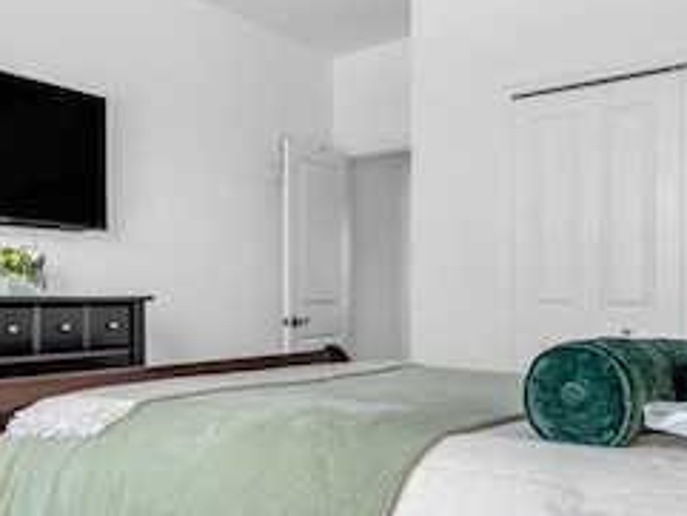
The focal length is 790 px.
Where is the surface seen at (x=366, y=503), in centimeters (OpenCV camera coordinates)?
(3, 36, 116)

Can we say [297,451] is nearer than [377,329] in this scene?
Yes

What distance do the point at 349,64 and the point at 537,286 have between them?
226 centimetres

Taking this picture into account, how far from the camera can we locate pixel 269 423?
55.0 inches

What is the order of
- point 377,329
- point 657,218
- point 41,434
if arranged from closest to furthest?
1. point 41,434
2. point 657,218
3. point 377,329

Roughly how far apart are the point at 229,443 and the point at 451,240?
3055mm

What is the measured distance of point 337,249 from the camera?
5.21 meters

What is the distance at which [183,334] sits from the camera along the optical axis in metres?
4.22

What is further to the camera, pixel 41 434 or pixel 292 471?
pixel 41 434

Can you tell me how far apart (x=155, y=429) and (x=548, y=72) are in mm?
3095

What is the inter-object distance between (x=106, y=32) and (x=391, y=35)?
1947 millimetres

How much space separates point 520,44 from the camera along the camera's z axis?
4104mm

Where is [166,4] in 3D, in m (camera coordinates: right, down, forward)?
(-0.96, -1.34, 4.24)

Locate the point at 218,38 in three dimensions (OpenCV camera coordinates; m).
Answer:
(-0.74, -1.25, 4.57)

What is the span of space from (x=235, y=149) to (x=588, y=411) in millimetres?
3578

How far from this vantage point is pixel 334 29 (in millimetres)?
5016

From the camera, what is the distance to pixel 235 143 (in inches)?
183

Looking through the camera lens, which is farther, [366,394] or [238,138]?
[238,138]

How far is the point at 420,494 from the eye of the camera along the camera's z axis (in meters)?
1.16

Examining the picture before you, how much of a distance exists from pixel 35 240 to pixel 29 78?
72 centimetres

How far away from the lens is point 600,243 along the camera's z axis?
387cm

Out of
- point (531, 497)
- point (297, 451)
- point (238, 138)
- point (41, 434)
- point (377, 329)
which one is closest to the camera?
point (531, 497)

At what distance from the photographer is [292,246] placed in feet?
15.3
